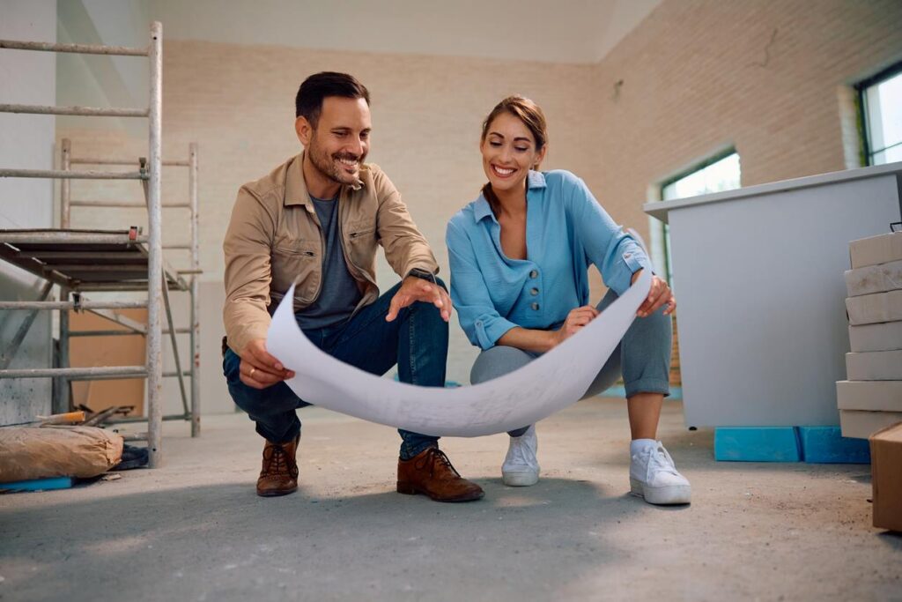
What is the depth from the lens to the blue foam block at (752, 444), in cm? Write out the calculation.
Opposite edges: (713, 444), (799, 444)
True span parallel to the image plane ≈ 26.1 cm
Span in pixels = 799 − 713 = 86 px
Focal length ≈ 670 px
Distance = focal length × true span / span in pixels = 670 × 26.1 / 86 = 203.3 cm
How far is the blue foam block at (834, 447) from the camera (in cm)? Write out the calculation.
Opposite edges: (800, 444), (869, 445)
True span parallel to the image plane ≈ 20.0 cm
Span in pixels = √((869 − 800)² + (445 − 444)²) = 69 px
Distance = focal length × true span / span in pixels = 670 × 20.0 / 69 = 194.2 cm
